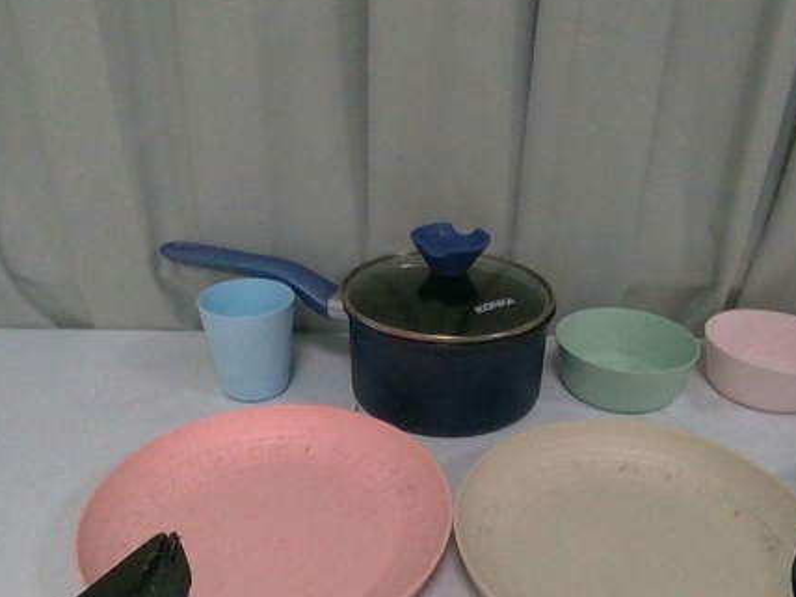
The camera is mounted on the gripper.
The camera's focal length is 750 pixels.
Operator: my fingertips and the pink plate at pixel (309, 514), less than 7 inches apart?
A: No
B: Yes
Robot: A
Operator: What planar move lines the claw up with the beige plate at pixel (633, 545), no forward motion?
A: left by 5.2 inches; down by 9.8 inches
B: left by 5.2 inches; up by 9.8 inches
C: right by 5.2 inches; down by 9.8 inches
D: right by 5.2 inches; up by 9.8 inches
Robot: C
